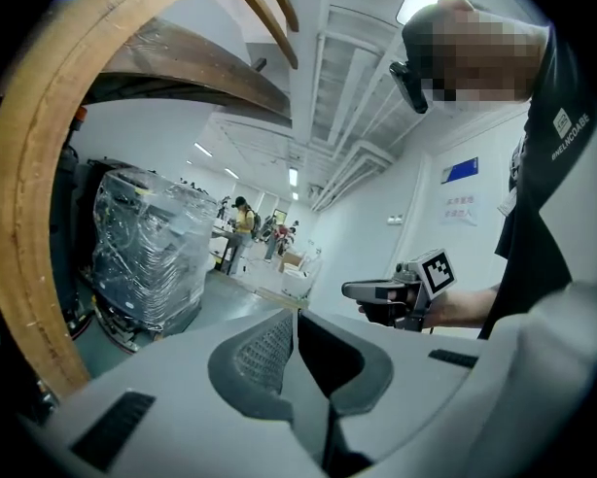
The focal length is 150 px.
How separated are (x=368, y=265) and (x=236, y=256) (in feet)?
7.619

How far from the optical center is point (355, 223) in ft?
7.086

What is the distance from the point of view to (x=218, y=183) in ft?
14.315

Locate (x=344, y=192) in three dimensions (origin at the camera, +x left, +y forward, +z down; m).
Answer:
(-1.145, 3.473, -1.150)

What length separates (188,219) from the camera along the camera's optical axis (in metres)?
0.685

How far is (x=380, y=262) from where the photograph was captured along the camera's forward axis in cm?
118.4

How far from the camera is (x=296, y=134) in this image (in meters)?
2.000

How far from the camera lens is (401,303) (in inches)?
7.86

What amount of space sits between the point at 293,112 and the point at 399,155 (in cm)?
143.1

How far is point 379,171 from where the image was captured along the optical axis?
1.865m

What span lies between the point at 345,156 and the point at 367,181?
574mm

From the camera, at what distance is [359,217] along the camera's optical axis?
2.097 metres

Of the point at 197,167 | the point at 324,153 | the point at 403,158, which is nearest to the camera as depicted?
the point at 403,158

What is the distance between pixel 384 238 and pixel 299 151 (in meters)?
2.714

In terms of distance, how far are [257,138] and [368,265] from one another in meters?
3.308

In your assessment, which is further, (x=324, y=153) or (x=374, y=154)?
(x=324, y=153)

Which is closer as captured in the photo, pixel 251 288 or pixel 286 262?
pixel 251 288

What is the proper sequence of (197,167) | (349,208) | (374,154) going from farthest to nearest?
(197,167)
(349,208)
(374,154)

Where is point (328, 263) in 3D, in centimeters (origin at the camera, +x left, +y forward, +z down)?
(-55.0, 266.8, 46.0)

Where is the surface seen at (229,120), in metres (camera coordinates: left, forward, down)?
(1.235, 2.101, -2.150)

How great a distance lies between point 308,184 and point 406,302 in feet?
14.438

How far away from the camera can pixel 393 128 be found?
4.195 feet

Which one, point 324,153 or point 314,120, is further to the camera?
point 324,153
